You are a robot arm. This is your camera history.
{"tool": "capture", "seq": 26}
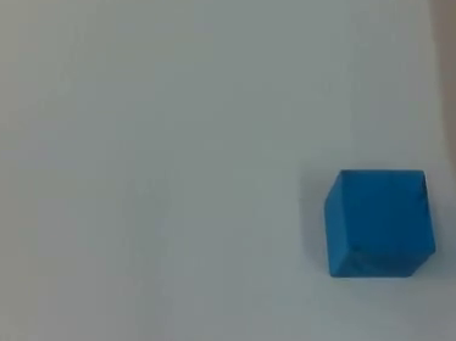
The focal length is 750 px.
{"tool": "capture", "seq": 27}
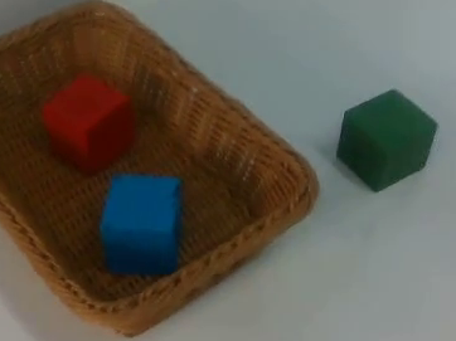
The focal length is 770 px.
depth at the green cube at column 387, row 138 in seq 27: 573 millimetres
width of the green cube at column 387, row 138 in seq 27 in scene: 74 millimetres
